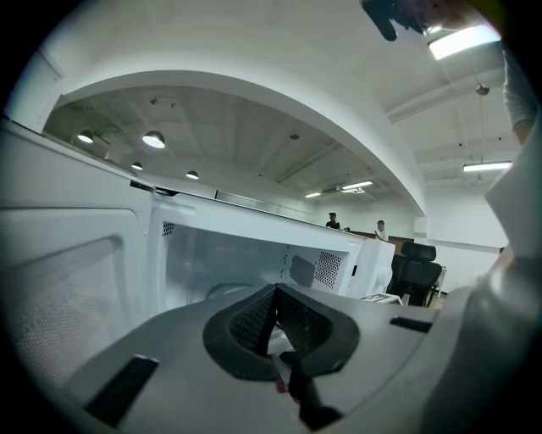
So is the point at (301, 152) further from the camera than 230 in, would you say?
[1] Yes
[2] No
2

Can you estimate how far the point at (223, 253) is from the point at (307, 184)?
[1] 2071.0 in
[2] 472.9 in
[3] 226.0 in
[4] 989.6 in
3

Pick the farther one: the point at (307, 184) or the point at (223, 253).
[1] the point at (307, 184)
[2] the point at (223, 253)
1

